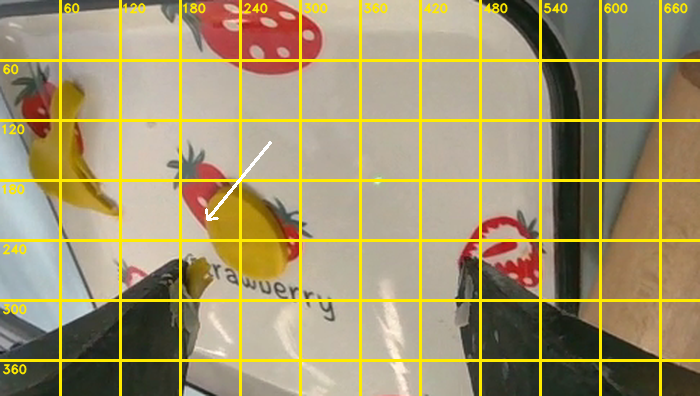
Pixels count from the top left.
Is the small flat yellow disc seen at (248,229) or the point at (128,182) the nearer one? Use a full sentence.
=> Between the point at (128,182) and the small flat yellow disc seen at (248,229), the nearer to the camera turns out to be the small flat yellow disc seen at (248,229).
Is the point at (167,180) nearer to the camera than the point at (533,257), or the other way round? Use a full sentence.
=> Of the point at (533,257) and the point at (167,180), the camera is closer to the point at (533,257).
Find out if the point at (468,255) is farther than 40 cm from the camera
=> no
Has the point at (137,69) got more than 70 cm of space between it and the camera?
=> no
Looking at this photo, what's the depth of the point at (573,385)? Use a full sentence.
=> The scene depth at the point at (573,385) is 8.1 cm.
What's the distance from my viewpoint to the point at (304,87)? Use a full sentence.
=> The distance from the camera to the point at (304,87) is 25.3 cm.
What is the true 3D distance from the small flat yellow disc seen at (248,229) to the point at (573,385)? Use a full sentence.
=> Measured point to point, the small flat yellow disc seen at (248,229) and the point at (573,385) are 24.8 cm apart.
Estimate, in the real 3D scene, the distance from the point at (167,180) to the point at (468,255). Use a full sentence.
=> The segment joining the point at (167,180) and the point at (468,255) has a length of 18.4 cm.
